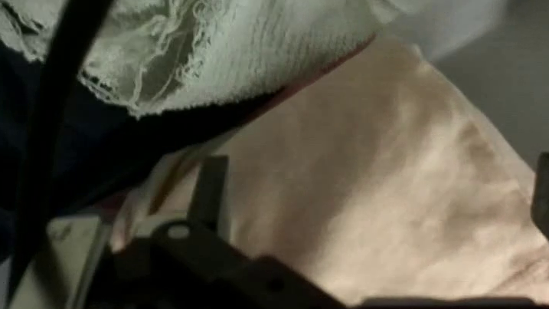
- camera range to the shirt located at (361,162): 19.8 centimeters
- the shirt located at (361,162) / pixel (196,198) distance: 8.6 centimeters
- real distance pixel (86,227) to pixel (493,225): 14.2 centimeters
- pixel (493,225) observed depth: 19.6 centimeters
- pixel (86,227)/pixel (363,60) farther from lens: pixel (363,60)
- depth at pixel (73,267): 10.0 centimeters
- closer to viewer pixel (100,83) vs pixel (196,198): pixel (196,198)
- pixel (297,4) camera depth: 24.0 centimeters
